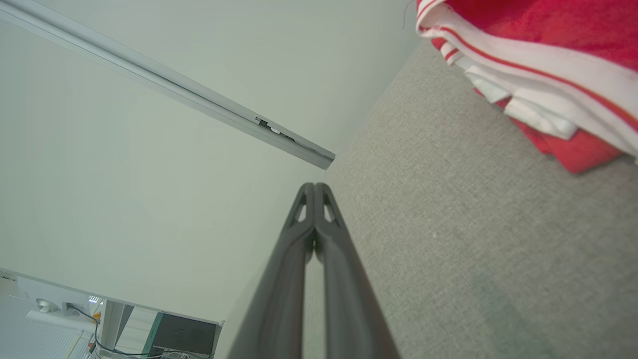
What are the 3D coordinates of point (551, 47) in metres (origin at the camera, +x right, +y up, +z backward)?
(0.116, 0.064, -0.114)

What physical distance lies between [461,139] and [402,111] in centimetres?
10.9

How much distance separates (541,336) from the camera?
10.9 cm

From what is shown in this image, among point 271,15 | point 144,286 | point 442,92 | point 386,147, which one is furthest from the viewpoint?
point 144,286

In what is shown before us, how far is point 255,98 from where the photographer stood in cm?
64.9

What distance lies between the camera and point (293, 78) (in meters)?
0.624

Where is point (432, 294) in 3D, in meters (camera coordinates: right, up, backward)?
(0.079, -0.079, -0.163)

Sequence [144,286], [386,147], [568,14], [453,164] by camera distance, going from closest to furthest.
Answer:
[568,14] < [453,164] < [386,147] < [144,286]

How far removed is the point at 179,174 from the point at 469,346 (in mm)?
802

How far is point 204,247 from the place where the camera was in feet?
2.993

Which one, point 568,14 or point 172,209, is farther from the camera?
point 172,209

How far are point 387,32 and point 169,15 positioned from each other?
1.645 feet

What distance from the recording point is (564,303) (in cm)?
10.8

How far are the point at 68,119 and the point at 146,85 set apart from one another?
0.836 feet

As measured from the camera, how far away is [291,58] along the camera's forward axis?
0.599m

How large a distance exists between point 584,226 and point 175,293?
1284mm

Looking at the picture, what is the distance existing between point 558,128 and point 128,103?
2.675ft

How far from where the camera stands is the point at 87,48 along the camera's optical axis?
0.553 meters

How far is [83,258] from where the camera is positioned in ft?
2.906

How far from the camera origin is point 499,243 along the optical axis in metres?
0.141

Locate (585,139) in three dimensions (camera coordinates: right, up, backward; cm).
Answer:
(13.0, 1.8, -11.1)

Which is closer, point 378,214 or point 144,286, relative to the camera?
point 378,214

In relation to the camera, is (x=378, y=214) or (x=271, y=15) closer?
(x=378, y=214)
